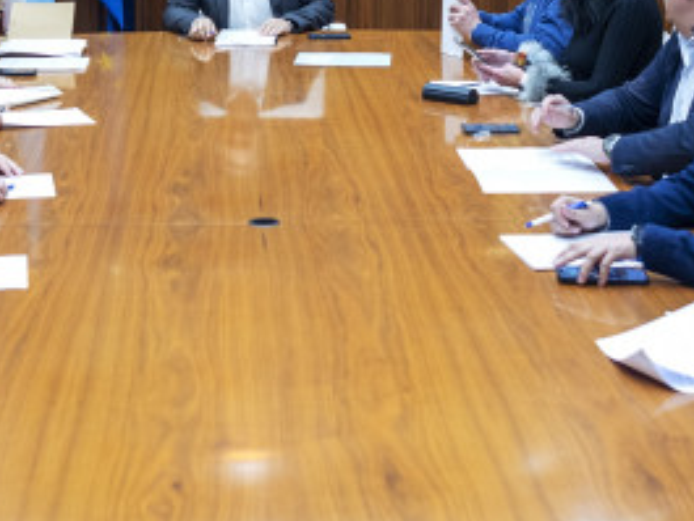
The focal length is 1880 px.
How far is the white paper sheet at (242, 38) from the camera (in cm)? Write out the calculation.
Opposite edges: (215, 40), (277, 40)
True size parallel to the image plane ≈ 24.8 cm
Size in the image = 277 - 215 = 62 px
Depth = focal length * true size / size in the image = 1880 * 24.8 / 62 = 752.0 cm
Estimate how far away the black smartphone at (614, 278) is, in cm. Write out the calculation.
Opposite edges: (555, 275), (648, 275)
True size parallel to the image plane ≈ 17.3 cm
Size in the image = 648 - 555 = 93 px
Depth = focal length * true size / size in the image = 1880 * 17.3 / 93 = 349.7 cm
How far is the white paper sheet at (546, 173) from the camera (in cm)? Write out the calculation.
Opposite edges: (457, 150), (615, 189)
True size parallel to the image plane ≈ 39.3 cm
Size in the image = sqrt((615 - 457)^2 + (189 - 150)^2) = 163 px
Depth = focal length * true size / size in the image = 1880 * 39.3 / 163 = 453.3 cm
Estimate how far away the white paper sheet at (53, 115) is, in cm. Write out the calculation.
Opposite edges: (1, 122), (95, 119)
True size parallel to the image plane ≈ 27.2 cm
Size in the image = sqrt((95 - 1)^2 + (122 - 119)^2) = 94 px
Depth = focal length * true size / size in the image = 1880 * 27.2 / 94 = 544.0 cm
